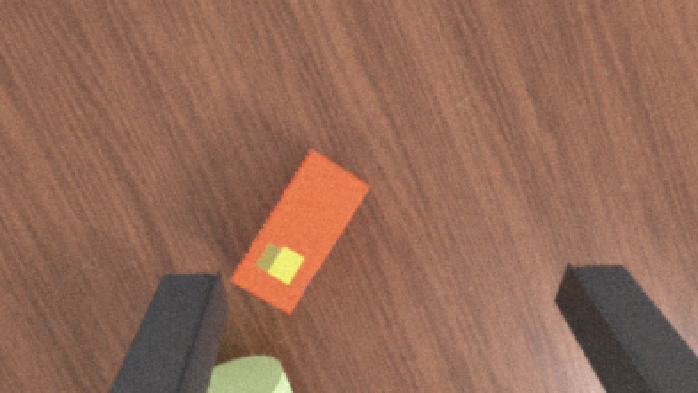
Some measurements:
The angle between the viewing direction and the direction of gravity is 8 degrees.
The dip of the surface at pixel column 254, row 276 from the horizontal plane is 0 degrees.
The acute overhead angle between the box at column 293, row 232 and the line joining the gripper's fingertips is 57 degrees.
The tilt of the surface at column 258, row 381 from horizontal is 90 degrees.
